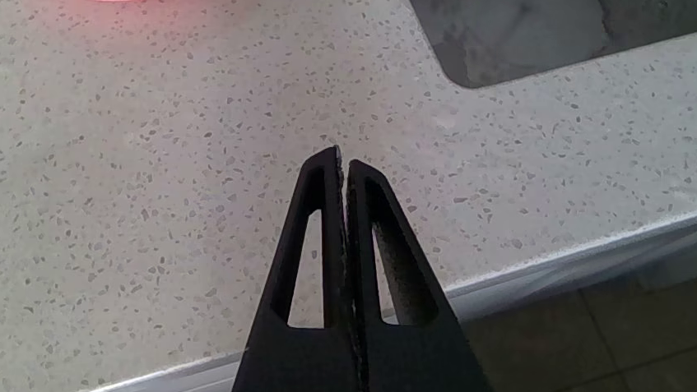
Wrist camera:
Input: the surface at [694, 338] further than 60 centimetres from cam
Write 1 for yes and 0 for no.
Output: 1
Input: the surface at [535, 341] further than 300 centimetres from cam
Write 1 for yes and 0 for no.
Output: 0
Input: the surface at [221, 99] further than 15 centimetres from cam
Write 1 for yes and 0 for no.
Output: 1
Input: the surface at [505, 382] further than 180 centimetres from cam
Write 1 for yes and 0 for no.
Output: 0
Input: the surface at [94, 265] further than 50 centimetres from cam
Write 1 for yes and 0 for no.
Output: 0
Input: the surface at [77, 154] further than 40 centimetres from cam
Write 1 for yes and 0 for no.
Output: 0
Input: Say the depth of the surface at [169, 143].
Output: Roughly 27.8 centimetres from the viewpoint.
